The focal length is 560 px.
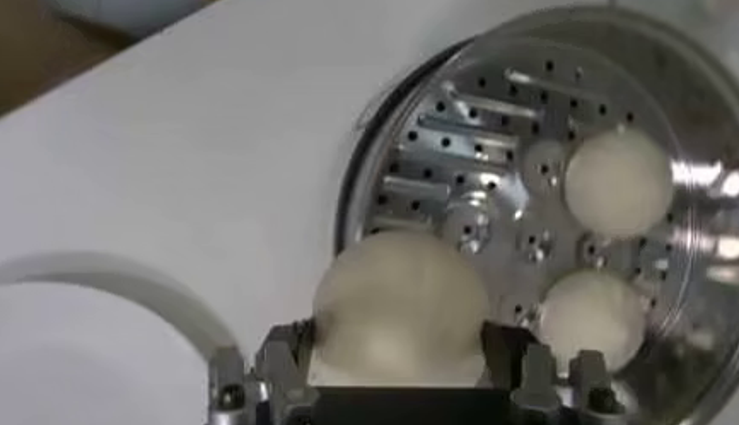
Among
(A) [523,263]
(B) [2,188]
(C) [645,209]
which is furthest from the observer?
(B) [2,188]

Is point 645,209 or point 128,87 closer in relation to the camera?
point 645,209

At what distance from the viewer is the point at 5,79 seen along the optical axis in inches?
43.56

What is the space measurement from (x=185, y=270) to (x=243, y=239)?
57mm

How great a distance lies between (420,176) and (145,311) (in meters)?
0.267

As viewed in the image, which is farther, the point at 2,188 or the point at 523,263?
the point at 2,188

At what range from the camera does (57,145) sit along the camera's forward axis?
46.8 cm

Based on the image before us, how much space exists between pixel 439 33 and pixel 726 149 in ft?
0.866

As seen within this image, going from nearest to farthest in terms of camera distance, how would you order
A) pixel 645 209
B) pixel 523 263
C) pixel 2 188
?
1. pixel 645 209
2. pixel 523 263
3. pixel 2 188

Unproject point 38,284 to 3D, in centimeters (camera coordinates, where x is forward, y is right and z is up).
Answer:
(45.8, -27.2, -5.9)

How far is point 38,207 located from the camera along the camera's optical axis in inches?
18.48

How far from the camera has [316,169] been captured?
1.691 ft

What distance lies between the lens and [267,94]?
0.500 metres

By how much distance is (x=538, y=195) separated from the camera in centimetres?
40.5

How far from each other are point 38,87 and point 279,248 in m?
0.885

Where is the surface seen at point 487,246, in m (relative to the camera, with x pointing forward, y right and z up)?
(0.401, 0.084, -0.024)

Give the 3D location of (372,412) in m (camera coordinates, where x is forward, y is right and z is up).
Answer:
(0.155, 0.001, -0.055)

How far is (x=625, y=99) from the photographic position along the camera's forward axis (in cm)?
41.5

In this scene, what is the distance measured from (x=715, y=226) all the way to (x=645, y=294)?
71mm

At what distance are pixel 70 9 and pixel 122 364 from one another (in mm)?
708

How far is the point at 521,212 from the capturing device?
15.89 inches

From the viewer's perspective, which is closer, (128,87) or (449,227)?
(449,227)

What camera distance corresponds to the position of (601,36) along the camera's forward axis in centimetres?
36.3
